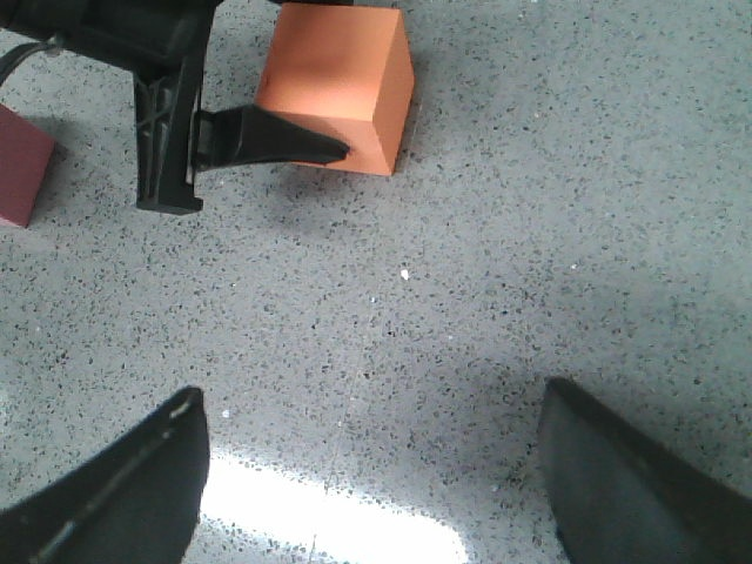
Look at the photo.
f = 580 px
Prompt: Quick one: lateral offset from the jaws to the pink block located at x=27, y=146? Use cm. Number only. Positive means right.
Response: -20.7

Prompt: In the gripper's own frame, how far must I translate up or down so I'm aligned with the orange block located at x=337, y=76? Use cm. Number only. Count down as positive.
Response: -6.0

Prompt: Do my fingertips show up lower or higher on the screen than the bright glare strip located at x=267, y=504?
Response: Higher.

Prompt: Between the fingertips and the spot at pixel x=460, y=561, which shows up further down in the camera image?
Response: The spot at pixel x=460, y=561.

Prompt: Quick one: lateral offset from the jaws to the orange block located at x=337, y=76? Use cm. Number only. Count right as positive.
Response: -2.0

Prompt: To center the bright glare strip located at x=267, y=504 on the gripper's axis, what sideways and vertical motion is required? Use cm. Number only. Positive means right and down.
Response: [-5.5, 13.4]

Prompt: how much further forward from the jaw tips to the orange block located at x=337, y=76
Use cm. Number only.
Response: 18.6

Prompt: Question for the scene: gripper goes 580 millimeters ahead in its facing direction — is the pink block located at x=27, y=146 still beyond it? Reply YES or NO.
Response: NO.

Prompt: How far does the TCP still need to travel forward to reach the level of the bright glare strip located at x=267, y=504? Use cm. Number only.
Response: 12.5

